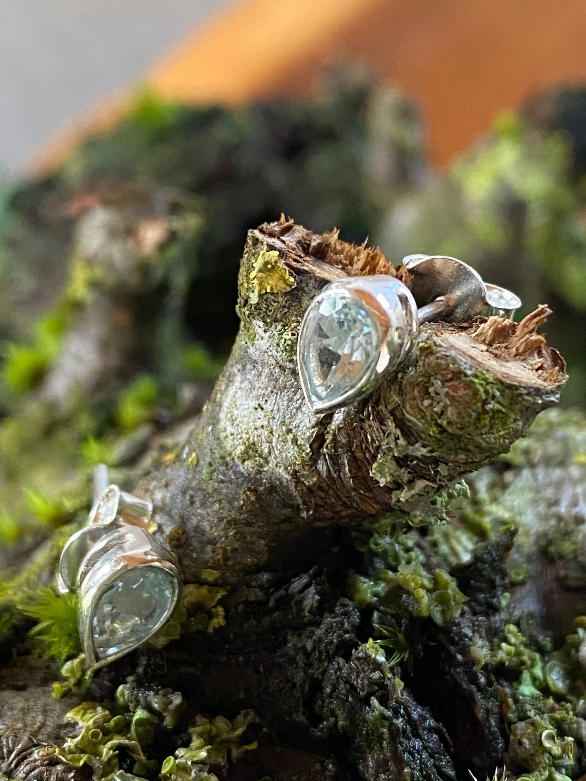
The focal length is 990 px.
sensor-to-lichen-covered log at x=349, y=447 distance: 71 mm
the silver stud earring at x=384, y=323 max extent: 13 mm
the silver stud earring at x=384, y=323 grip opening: 6 mm
